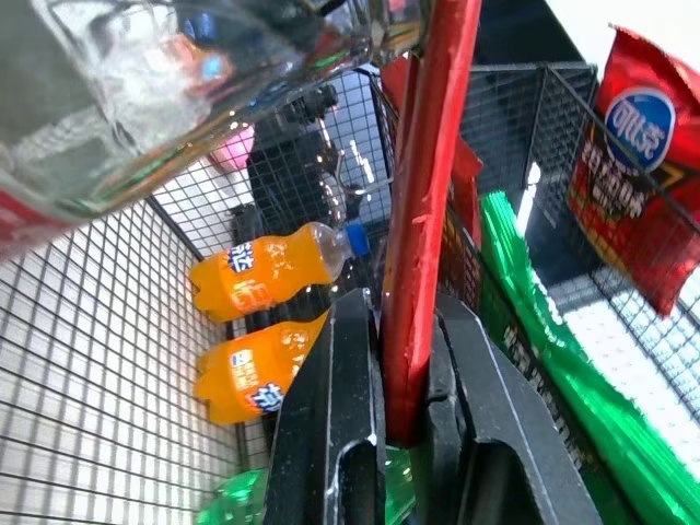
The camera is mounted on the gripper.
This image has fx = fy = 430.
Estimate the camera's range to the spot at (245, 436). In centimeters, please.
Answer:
36.4cm
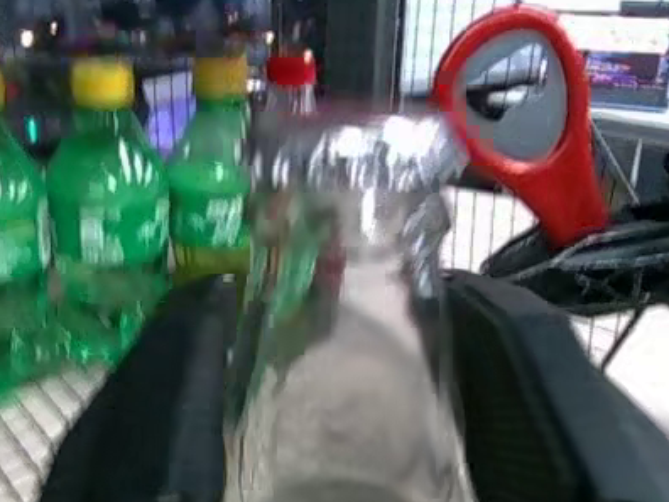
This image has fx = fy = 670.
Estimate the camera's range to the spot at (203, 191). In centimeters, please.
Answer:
35.4cm
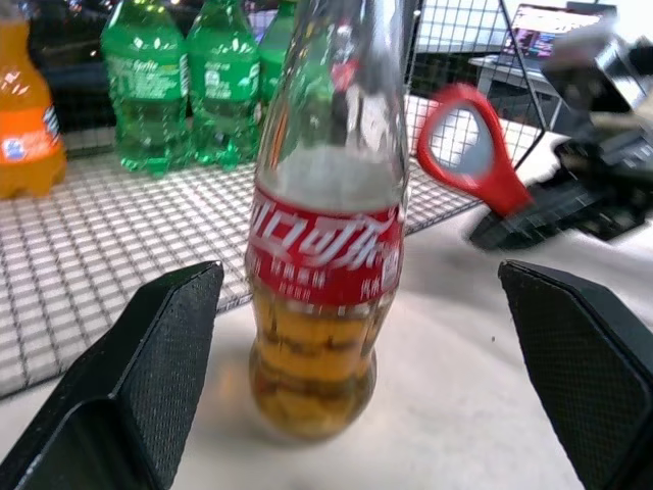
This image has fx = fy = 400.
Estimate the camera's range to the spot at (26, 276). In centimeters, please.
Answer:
22.6cm
